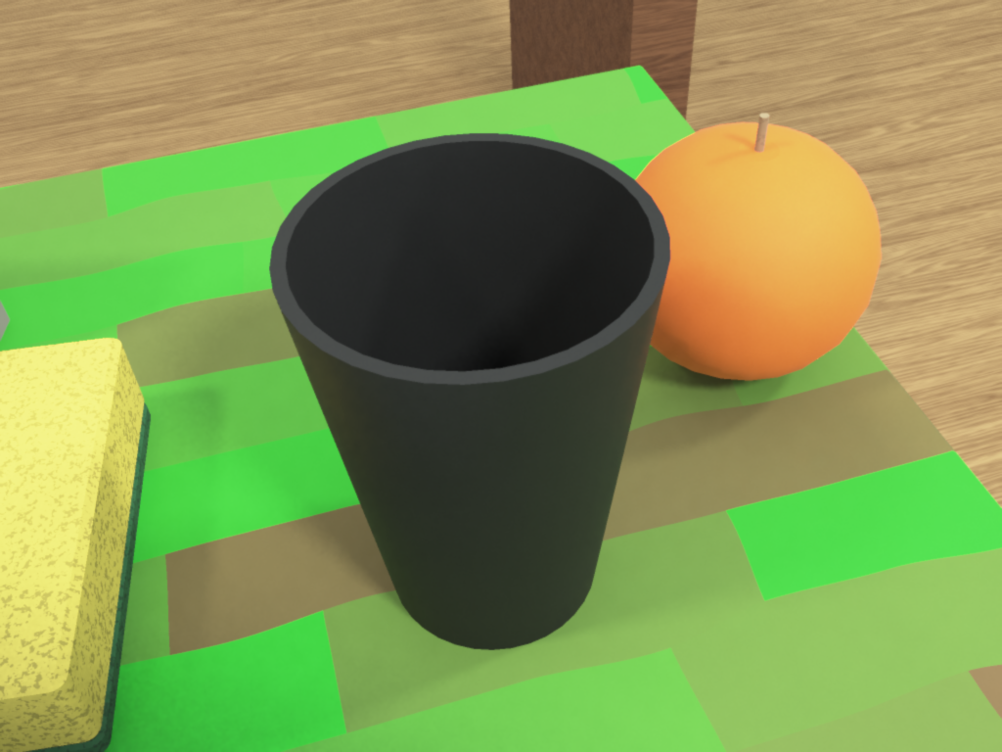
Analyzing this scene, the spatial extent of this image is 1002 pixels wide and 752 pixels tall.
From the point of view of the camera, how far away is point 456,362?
254mm

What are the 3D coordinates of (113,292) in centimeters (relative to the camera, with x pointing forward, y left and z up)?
(34.8, 13.0, 2.8)

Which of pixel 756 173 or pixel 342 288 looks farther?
pixel 756 173

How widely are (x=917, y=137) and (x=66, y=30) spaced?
1.593m

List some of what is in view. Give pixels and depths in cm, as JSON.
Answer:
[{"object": "cup", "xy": [473, 294], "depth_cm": 24.2}]

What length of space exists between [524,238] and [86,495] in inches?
4.70

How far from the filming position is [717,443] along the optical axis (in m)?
0.291

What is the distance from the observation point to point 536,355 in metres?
0.250

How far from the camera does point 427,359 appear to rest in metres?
0.250

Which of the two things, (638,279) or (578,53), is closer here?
(638,279)

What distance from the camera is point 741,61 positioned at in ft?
6.084

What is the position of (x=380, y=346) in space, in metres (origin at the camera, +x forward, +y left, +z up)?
(0.237, 0.028, 0.007)

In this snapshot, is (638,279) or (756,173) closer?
(638,279)

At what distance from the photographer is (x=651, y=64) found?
1.227 metres

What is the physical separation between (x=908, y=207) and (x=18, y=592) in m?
1.517

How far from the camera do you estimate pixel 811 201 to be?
10.35 inches

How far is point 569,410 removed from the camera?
0.594 ft

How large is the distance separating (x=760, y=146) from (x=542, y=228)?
0.253 ft
